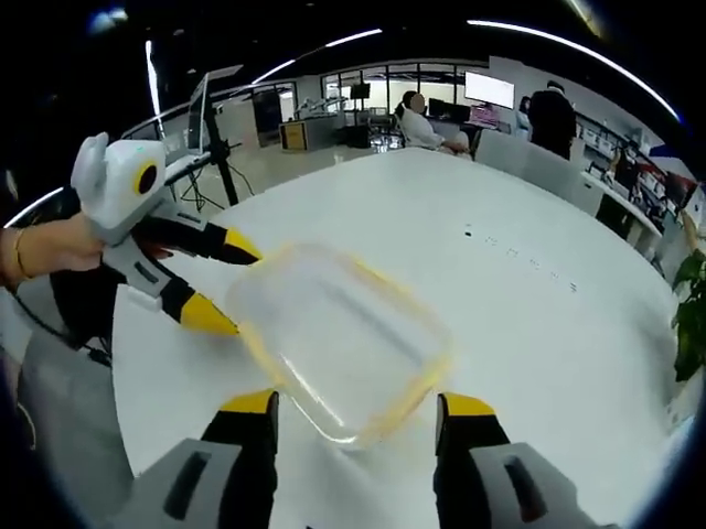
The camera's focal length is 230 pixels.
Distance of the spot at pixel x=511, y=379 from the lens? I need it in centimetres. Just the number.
17.4

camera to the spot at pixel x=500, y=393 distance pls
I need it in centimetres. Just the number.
16.6

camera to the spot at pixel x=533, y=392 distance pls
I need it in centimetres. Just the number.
15.8

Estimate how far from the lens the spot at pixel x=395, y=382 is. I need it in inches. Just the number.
7.4

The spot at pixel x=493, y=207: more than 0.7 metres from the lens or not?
No.

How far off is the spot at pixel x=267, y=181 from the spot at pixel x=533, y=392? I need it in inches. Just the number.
130.3

